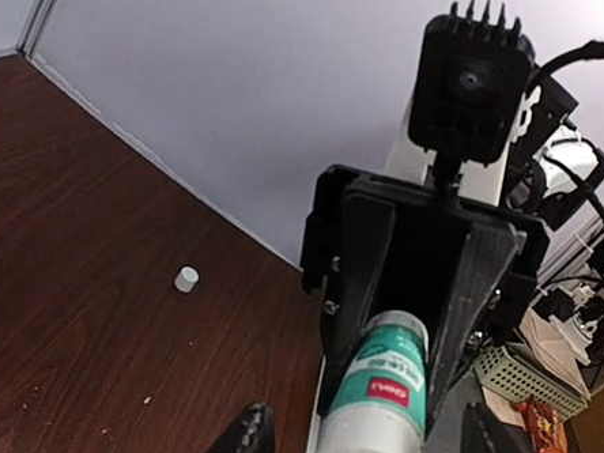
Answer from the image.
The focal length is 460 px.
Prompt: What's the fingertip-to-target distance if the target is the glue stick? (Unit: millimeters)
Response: 17 mm

